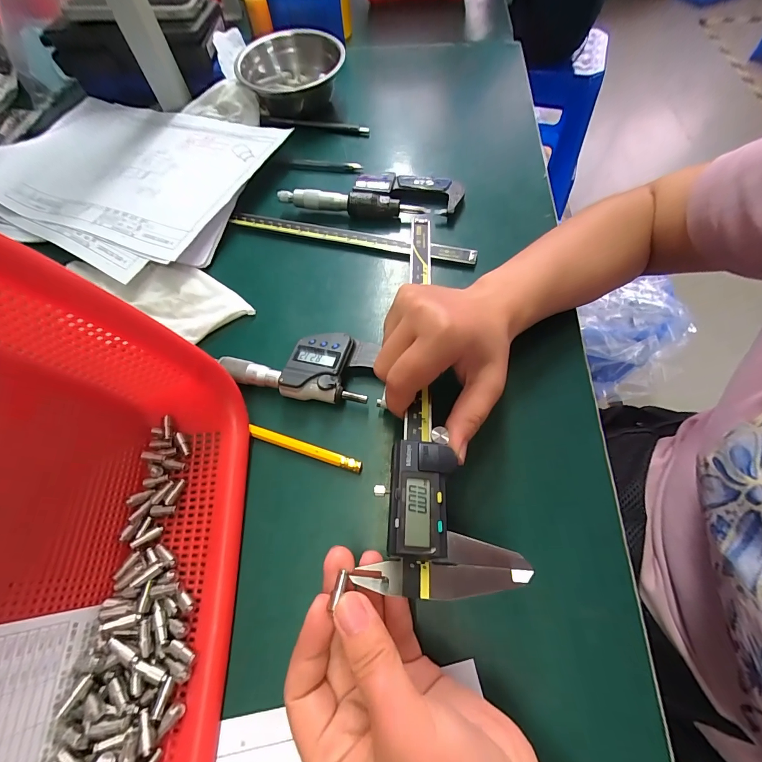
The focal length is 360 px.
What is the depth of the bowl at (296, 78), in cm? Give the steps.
Endpoints: (234, 64), (343, 63)
True size ≈ 13.6 cm
Size in pixels = √((343 - 234)² + (64 - 63)²) = 109 px
Distance = focal length × true size / size in pixels = 360 × 13.6 / 109 = 44.9 cm
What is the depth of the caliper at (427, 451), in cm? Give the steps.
Endpoints: (415, 220), (331, 608)
True size ≈ 26.5 cm
Size in pixels = √((415 - 331)² + (608 - 220)²) = 397 px
Distance = focal length × true size / size in pixels = 360 × 26.5 / 397 = 24.0 cm
